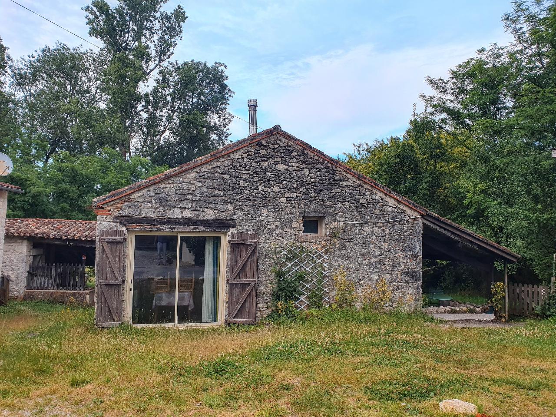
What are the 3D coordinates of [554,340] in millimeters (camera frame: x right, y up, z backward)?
(5568, -2651, -7660)

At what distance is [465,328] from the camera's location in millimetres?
9094

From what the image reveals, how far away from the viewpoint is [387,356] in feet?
21.7

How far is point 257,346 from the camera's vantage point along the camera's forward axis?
6.99 m

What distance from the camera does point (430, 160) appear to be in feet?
56.3

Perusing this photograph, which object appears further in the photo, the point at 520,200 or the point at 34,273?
the point at 34,273

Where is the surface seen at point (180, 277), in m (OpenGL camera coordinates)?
(-2.24, -1.59, -8.80)

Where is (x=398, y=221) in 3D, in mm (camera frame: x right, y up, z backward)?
(3121, -331, -9828)

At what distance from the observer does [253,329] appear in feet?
28.0

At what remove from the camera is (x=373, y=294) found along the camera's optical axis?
9570 mm

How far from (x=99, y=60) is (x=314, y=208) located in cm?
2580

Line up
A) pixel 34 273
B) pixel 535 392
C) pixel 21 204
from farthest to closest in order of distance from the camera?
pixel 21 204
pixel 34 273
pixel 535 392

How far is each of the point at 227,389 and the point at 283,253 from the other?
4.29 m

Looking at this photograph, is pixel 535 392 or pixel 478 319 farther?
pixel 478 319

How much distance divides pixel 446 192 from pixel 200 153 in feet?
59.1

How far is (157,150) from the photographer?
91.3 feet

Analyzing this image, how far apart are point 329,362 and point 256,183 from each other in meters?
4.50

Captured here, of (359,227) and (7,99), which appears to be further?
(7,99)

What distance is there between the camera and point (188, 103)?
28.2m

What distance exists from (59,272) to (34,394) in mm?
9437

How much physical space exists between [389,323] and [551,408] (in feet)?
13.8

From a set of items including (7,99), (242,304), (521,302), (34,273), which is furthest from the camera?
(7,99)

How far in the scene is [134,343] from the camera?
7.15m
